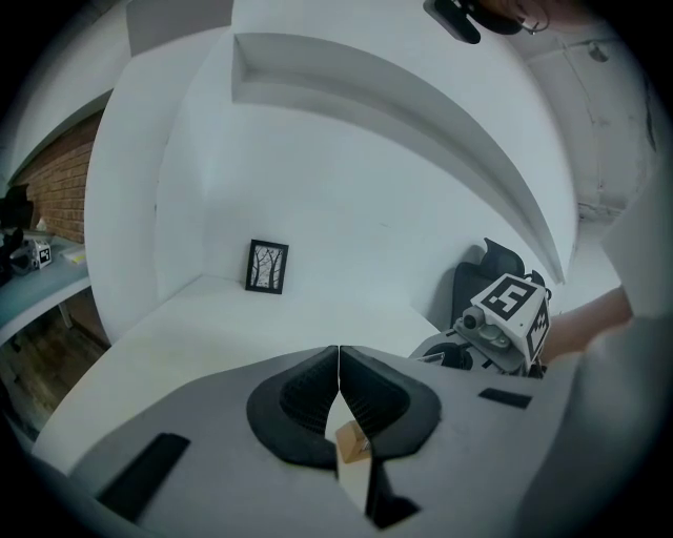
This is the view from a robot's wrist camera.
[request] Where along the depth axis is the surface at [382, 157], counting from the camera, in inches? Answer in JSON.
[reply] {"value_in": 17.3}
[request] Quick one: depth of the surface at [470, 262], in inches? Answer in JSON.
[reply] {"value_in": 25.5}
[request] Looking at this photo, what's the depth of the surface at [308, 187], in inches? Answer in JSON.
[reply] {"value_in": 16.8}
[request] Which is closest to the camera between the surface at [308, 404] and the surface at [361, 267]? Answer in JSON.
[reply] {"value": "surface at [308, 404]"}
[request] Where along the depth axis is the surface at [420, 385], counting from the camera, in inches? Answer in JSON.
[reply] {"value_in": 2.1}
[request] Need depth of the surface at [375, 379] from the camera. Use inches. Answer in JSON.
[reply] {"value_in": 2.7}
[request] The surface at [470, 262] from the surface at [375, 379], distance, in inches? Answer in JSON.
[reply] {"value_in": 34.0}
